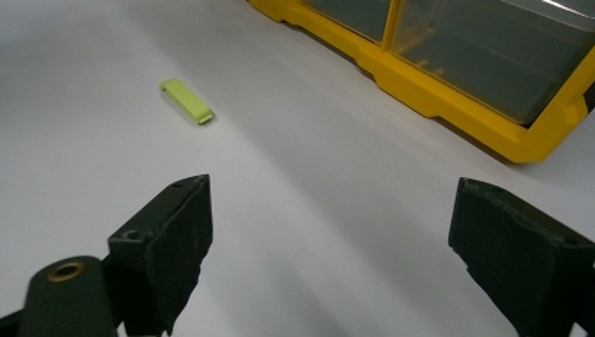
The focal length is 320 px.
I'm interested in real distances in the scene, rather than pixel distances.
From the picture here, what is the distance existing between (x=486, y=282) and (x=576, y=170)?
0.188 metres

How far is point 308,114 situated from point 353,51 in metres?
0.074

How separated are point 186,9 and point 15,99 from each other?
0.622ft

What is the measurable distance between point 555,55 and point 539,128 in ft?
0.132

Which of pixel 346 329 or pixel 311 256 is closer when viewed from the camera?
pixel 346 329

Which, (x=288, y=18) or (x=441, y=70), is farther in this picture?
(x=288, y=18)

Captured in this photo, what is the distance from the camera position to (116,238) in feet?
0.208

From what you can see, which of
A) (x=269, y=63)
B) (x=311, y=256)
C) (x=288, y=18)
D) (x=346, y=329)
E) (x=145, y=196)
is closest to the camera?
(x=346, y=329)

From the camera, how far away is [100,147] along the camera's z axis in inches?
8.98

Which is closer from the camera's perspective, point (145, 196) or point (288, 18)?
point (145, 196)

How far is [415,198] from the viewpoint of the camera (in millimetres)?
194

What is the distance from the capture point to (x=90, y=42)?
1.043 feet

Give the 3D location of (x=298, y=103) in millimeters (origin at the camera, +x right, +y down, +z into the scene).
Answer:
(1, -52, 252)

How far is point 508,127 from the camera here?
20.3 centimetres

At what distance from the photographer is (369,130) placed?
0.762 feet

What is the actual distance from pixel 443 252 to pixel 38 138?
11.37 inches

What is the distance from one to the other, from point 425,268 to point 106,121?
0.247 meters

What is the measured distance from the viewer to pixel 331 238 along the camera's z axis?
0.588 feet

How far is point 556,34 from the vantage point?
0.539ft

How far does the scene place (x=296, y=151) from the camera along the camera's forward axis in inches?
8.67

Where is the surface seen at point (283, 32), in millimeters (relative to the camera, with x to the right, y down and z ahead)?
(-14, -138, 320)

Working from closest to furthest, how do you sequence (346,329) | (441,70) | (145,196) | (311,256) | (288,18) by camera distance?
(346,329) → (311,256) → (145,196) → (441,70) → (288,18)

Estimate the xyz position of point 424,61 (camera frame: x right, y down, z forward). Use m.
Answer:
(0.095, -0.080, 0.234)
